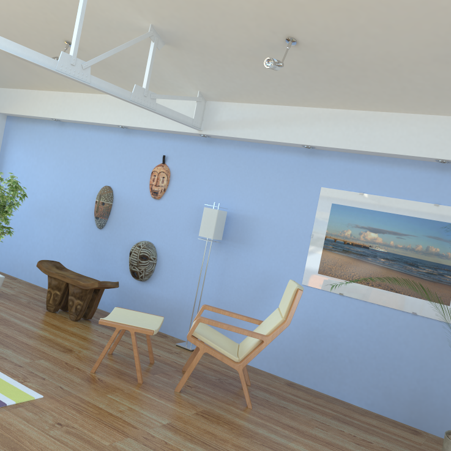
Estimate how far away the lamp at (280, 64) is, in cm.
424.6
